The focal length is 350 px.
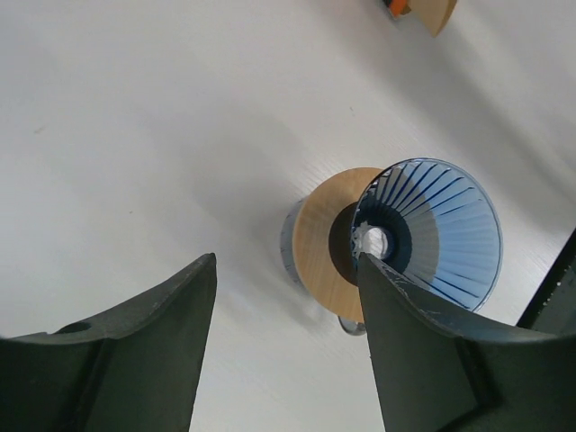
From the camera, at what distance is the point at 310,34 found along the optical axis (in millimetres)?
393

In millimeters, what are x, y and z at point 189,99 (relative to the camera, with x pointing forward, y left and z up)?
(358, 104, 122)

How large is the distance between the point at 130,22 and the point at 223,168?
175mm

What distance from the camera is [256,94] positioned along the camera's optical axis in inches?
14.69

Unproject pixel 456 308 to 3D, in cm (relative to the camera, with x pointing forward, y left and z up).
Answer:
(8.8, -4.2, -2.2)

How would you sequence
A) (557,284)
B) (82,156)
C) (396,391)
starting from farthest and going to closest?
(557,284) > (82,156) > (396,391)

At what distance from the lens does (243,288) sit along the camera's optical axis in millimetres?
351

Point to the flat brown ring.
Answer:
(326,243)

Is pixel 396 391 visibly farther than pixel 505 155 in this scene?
No

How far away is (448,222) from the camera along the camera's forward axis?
0.765ft

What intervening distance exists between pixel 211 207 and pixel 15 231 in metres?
0.174

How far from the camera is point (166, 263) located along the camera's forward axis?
1.111ft

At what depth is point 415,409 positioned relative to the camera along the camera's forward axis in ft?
0.274

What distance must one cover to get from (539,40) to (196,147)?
46.6cm

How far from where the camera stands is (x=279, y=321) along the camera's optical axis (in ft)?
1.166

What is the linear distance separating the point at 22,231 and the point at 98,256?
0.068 meters

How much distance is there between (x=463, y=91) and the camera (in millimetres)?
428

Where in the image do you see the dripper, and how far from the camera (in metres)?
[442,235], 0.241 metres

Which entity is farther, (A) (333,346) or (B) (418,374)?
(A) (333,346)
